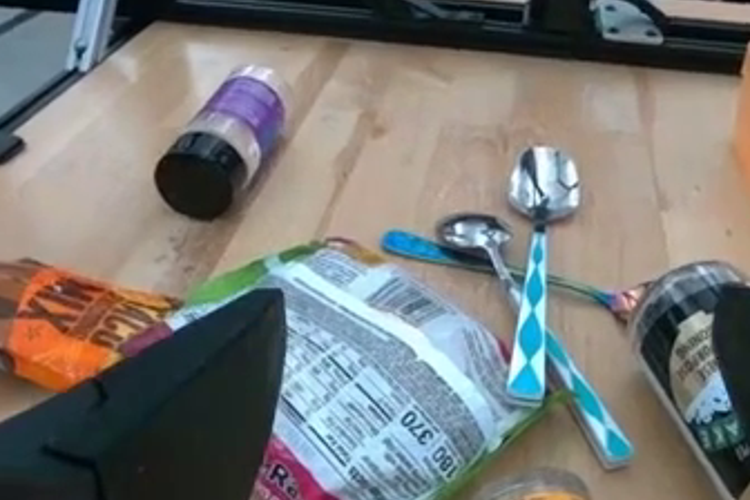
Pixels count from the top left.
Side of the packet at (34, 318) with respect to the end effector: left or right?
left
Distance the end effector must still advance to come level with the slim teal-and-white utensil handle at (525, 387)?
5.5 inches
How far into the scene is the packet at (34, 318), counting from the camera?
11.8 inches
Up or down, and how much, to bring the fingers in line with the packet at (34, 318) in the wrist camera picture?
down by 3.9 inches
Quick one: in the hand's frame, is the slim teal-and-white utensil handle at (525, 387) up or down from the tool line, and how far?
down by 4.5 inches
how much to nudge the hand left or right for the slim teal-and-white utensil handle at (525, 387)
right by 1.1 inches
